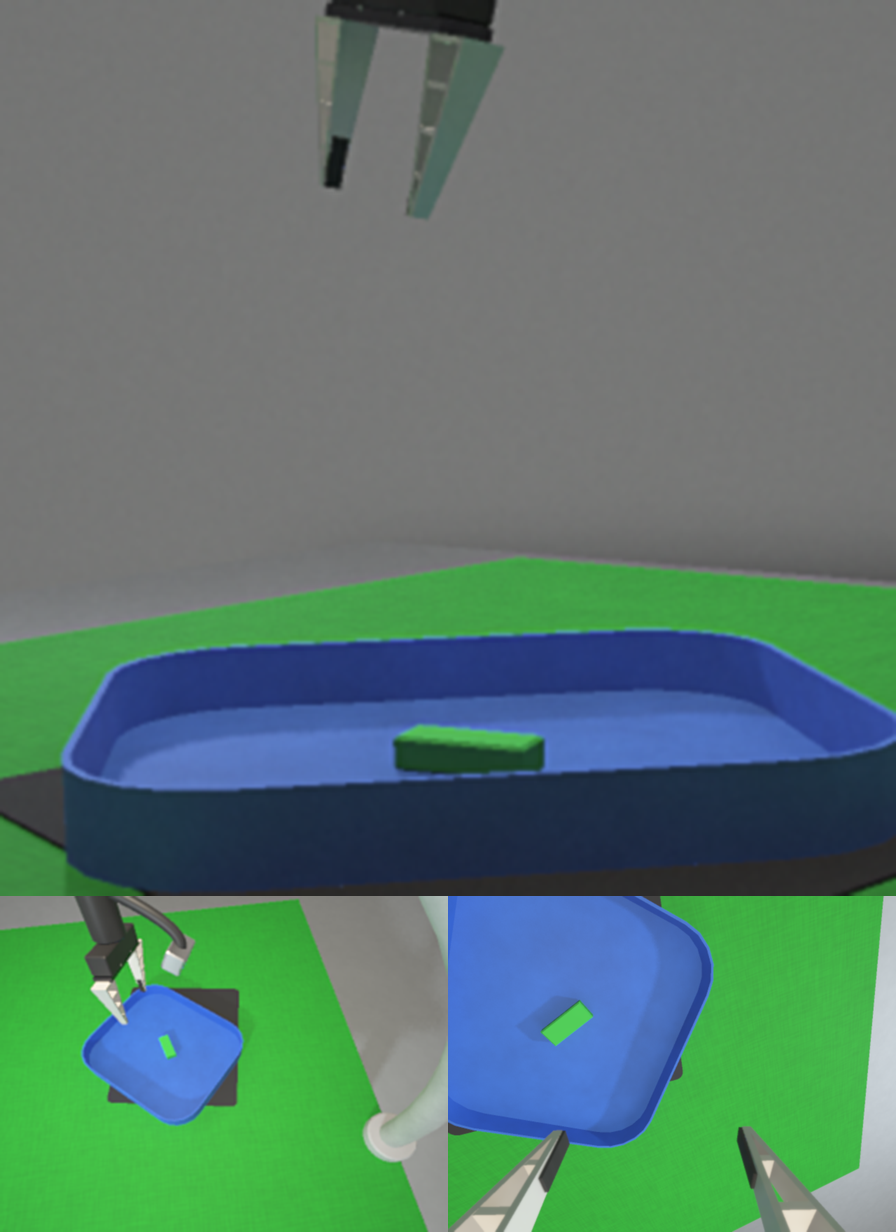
dist the tray seen at (x=540, y=978) to the block seen at (x=567, y=1023)? 5.2 centimetres.
What's the camera depth reading for the tray seen at (x=540, y=978)? 26.7 centimetres.
What's the depth of pixel (x=715, y=896) in this frame? 28.4 centimetres.
How far from the camera would you say the block seen at (x=567, y=1023) is? 27.9 centimetres.
